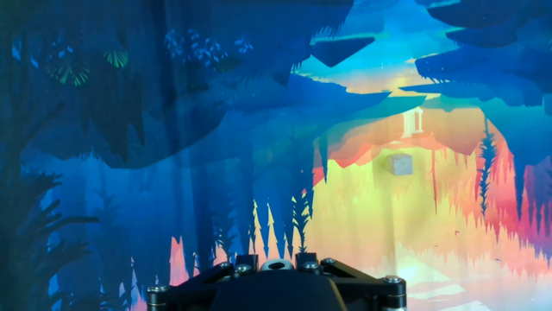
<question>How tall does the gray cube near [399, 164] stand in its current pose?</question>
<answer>I'd say 2.1 centimeters.</answer>
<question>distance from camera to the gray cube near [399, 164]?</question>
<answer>I'd estimate 46.3 centimeters.</answer>
